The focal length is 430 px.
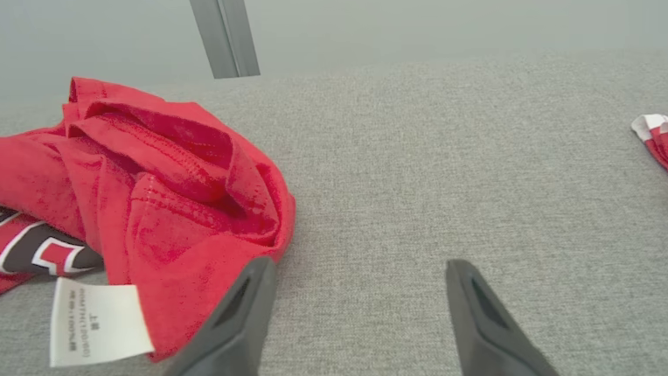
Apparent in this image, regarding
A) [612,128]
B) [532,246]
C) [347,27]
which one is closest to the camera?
[532,246]

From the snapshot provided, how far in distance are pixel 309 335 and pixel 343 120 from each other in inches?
6.57

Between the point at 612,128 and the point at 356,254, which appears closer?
the point at 356,254

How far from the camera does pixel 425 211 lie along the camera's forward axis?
0.708 feet

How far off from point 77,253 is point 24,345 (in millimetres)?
44

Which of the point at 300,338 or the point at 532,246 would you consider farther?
the point at 532,246

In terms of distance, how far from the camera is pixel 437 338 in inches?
6.29

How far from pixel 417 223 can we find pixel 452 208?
0.069 ft

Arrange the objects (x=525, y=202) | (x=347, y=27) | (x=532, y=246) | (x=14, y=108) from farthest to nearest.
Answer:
1. (x=347, y=27)
2. (x=14, y=108)
3. (x=525, y=202)
4. (x=532, y=246)

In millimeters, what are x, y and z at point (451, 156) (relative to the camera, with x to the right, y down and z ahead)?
(68, -18, 250)

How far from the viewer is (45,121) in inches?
13.75

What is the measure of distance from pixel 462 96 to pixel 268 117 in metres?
0.139

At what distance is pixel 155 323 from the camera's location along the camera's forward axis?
144 mm

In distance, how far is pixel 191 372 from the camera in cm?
7.0

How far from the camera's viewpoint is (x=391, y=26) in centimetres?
65.7

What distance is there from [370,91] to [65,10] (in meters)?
0.553

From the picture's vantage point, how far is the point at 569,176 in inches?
9.00

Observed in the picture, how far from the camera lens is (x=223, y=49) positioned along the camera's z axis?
26.87 inches

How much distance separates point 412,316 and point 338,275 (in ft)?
0.122

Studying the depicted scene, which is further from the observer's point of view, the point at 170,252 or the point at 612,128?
the point at 612,128

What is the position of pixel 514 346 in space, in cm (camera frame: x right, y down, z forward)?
(3.3, 2.8, 7.4)

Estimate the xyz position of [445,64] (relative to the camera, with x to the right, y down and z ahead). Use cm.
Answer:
(9.4, -10.3, 37.3)

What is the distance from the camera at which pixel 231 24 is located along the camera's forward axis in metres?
0.661
